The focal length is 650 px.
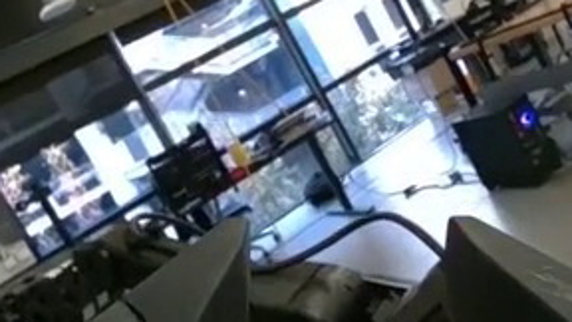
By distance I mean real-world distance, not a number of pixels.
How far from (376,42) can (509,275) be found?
5.38m

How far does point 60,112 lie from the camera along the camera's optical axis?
4686 millimetres

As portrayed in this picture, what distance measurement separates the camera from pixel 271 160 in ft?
16.30

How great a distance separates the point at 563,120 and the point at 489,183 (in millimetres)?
602

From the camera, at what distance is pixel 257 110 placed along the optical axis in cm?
507.8

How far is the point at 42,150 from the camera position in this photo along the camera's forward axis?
4.62 meters

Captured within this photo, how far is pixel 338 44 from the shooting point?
527.2 centimetres

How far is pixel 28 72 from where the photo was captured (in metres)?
4.68

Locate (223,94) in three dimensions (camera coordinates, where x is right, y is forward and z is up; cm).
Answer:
(-48.1, 503.6, 51.7)

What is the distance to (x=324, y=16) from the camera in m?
5.27

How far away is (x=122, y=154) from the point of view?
15.552 feet

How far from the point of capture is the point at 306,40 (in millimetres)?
5220

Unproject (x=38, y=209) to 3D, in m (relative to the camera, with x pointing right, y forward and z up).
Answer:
(-1.711, 4.539, -0.336)

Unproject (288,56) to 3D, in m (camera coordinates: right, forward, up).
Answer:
(0.027, 5.183, 0.836)
